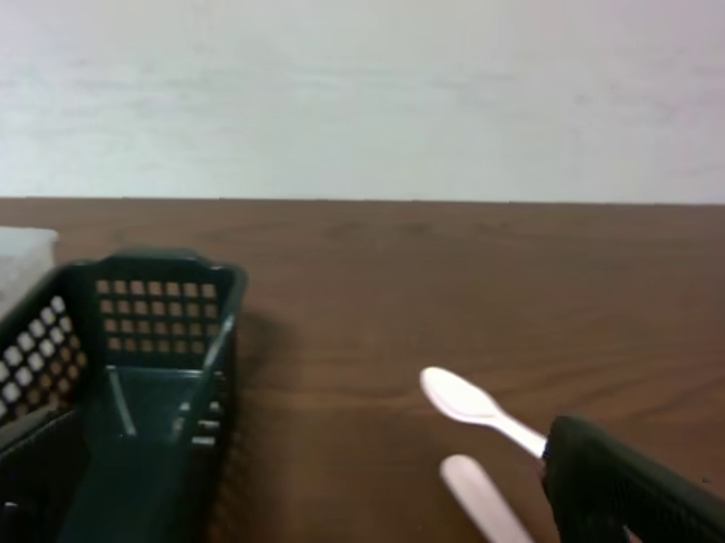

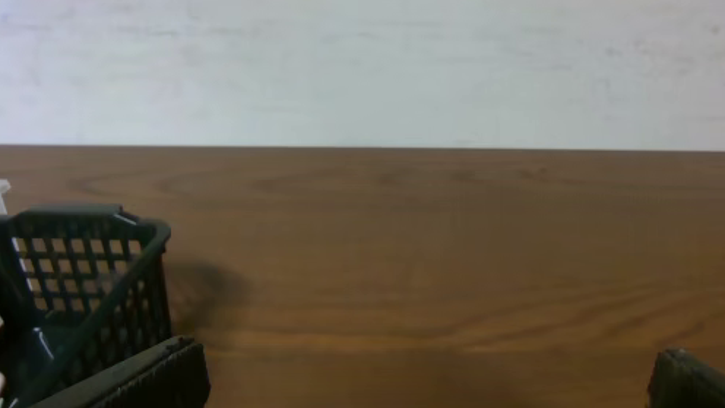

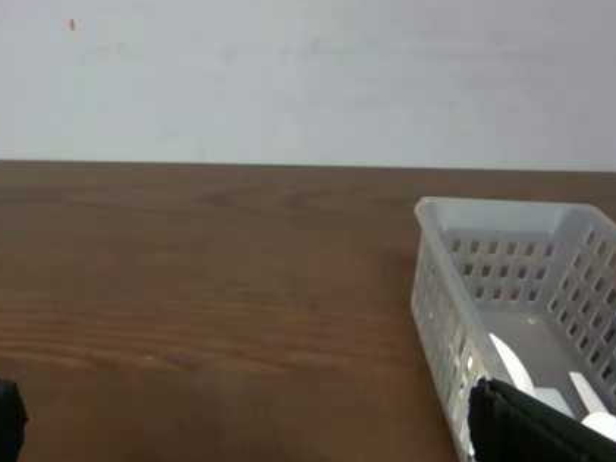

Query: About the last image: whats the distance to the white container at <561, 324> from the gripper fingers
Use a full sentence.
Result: The straight-line distance between the gripper tips and the white container at <561, 324> is 35.0 centimeters.
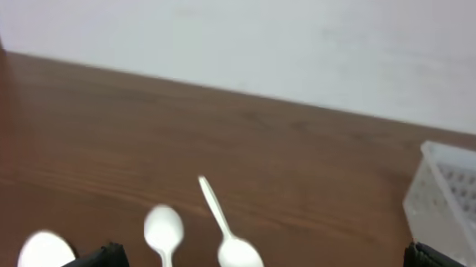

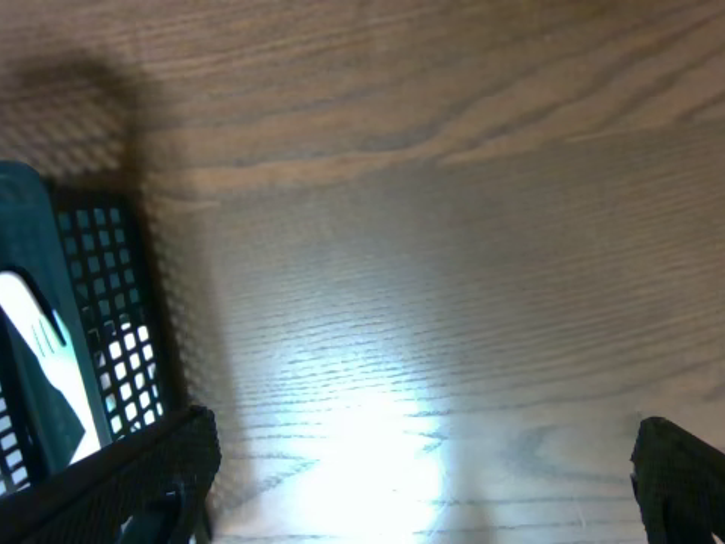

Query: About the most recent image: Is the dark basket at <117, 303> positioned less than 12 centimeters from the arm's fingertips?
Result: No.
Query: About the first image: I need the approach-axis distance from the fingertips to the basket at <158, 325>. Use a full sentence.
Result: In the gripper's forward direction, the gap from the tips to the basket at <158, 325> measures 21.7 centimeters.
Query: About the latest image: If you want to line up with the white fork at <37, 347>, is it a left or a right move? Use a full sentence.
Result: Horizontally, the white fork at <37, 347> is offset from the gripper to the left.
